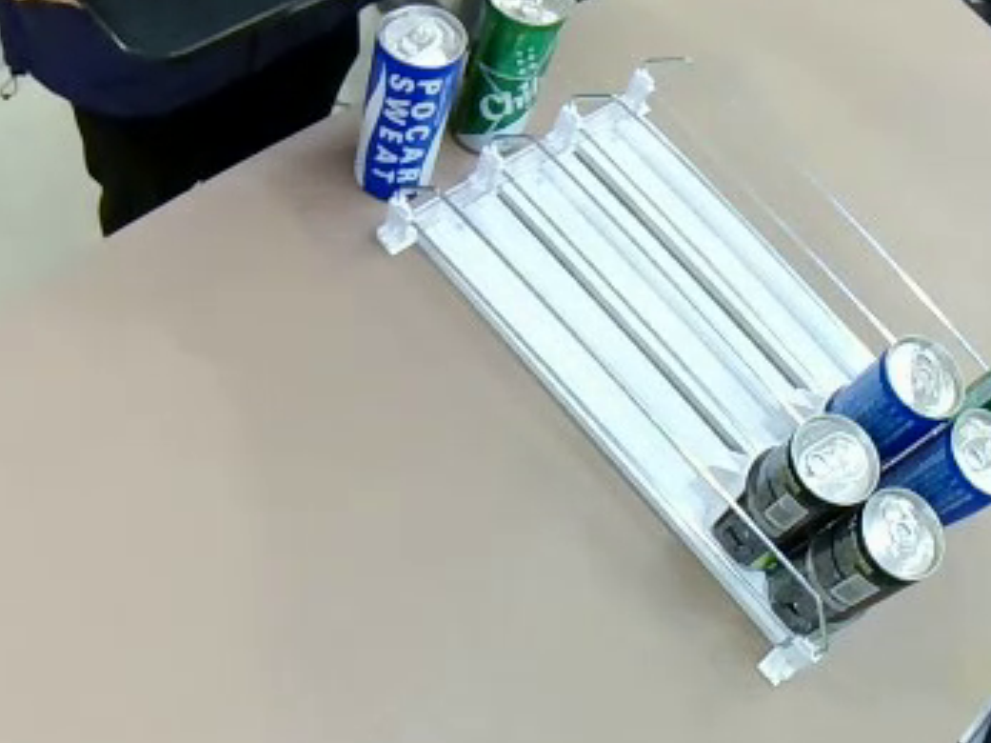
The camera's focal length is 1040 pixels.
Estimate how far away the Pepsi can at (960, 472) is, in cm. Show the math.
Actual size ≈ 4.8 cm
Endpoints: (932, 435), (984, 503)
Size in pixels = √((984 − 932)² + (503 − 435)²) = 86 px
Distance from the camera = focal length × actual size / size in pixels = 1040 × 4.8 / 86 = 58.0 cm
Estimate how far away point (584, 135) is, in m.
0.709
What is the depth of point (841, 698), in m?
0.628
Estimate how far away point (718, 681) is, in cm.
60.7
